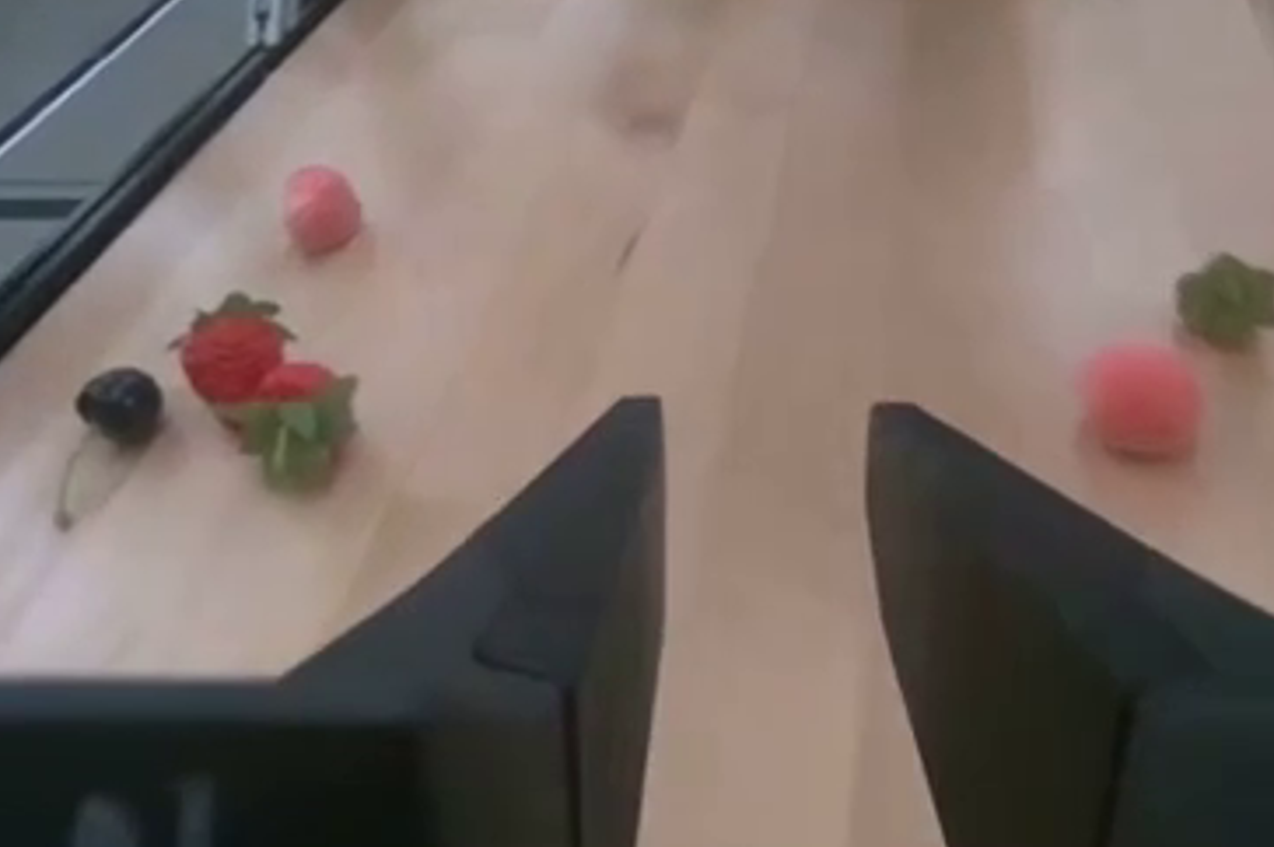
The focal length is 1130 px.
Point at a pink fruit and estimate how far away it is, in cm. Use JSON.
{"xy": [323, 204], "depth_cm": 44.6}
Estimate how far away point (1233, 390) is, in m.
0.322
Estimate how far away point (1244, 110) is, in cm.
43.2
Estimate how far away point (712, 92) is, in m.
0.507
